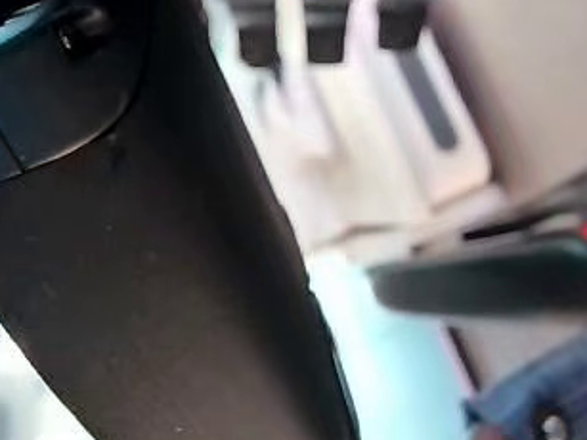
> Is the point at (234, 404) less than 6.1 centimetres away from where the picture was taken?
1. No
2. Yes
1. No
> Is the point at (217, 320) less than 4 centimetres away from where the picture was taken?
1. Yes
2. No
2. No
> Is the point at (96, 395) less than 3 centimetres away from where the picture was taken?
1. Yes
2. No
2. No
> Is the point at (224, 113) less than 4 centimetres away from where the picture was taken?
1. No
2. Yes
1. No
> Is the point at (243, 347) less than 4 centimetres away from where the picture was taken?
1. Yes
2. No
2. No
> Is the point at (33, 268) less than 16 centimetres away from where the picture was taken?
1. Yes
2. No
1. Yes
